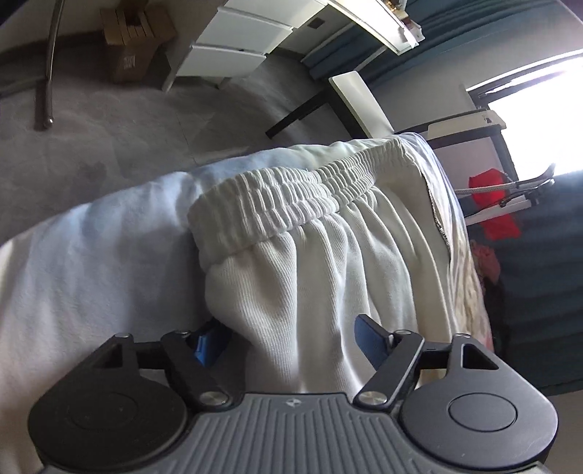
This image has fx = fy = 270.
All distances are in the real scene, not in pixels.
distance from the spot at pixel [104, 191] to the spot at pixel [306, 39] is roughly one hundred fifty-nine centimetres
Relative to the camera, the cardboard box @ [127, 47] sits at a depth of fifty-nine centimetres.
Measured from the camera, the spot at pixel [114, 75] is sixty-eight centimetres away.
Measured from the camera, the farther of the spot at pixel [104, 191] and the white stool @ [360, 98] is the white stool @ [360, 98].
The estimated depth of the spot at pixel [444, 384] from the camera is six centimetres.
